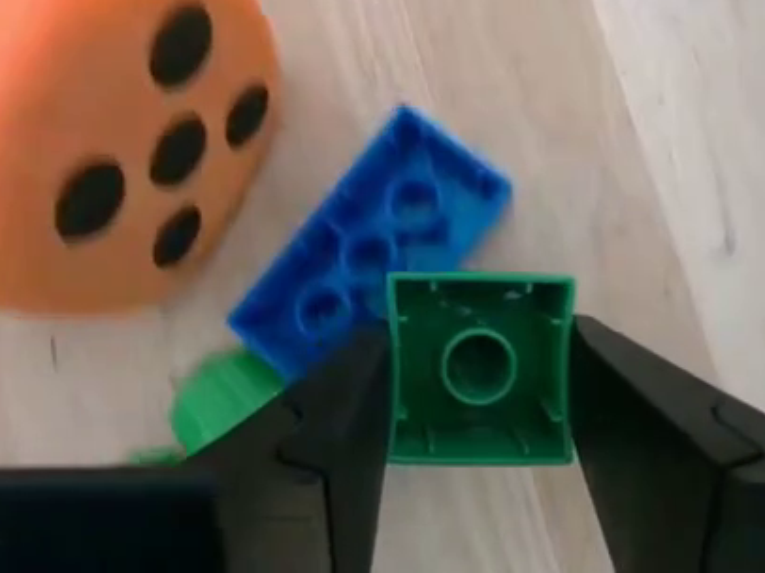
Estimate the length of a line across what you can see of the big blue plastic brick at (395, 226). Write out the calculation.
True size ≈ 6.4 cm
Edge pixels: (279, 371), (462, 145)
Apparent size = √((462 - 279)² + (371 - 145)²) = 291 px
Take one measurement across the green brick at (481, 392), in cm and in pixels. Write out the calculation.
True size ≈ 3.1 cm
Edge pixels: (481, 274), (481, 464)
Apparent size = 464 - 274 = 190 px
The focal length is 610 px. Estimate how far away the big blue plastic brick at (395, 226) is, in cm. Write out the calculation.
Distance from the camera = focal length · true size / apparent size = 610 · 6.4 / 291 = 13.4 cm
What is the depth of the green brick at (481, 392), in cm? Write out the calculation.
Distance from the camera = focal length · true size / apparent size = 610 · 3.1 / 190 = 10.0 cm
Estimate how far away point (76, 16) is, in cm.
9.3
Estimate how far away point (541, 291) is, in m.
0.102
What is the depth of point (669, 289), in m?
0.145
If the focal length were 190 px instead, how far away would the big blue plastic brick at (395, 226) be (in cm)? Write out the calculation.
Distance from the camera = focal length · true size / apparent size = 190 · 6.4 / 291 = 4.2 cm
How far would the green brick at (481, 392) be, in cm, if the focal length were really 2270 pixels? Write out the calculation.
Distance from the camera = focal length · true size / apparent size = 2270 · 3.1 / 190 = 37.0 cm
